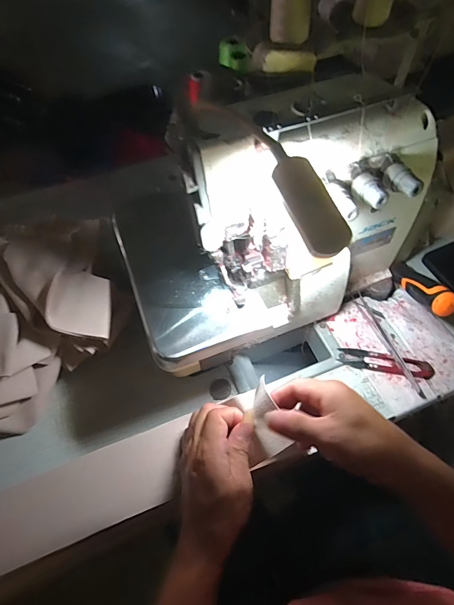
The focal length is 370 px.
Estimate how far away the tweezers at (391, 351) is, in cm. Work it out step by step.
Opposite edges: (357, 298), (426, 398)
Real size across the view: about 14.6 cm
Size in pixels = sqrt((426 - 357)^2 + (398 - 298)^2) = 121 px
Depth = focal length * real size / size in pixels = 370 * 14.6 / 121 = 44.6 cm
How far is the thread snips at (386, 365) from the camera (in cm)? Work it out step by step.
Opposite edges: (338, 354), (435, 373)
Real size across the view: about 11.6 cm
Size in pixels = sqrt((435 - 338)^2 + (373 - 354)^2) = 99 px
Depth = focal length * real size / size in pixels = 370 * 11.6 / 99 = 43.4 cm
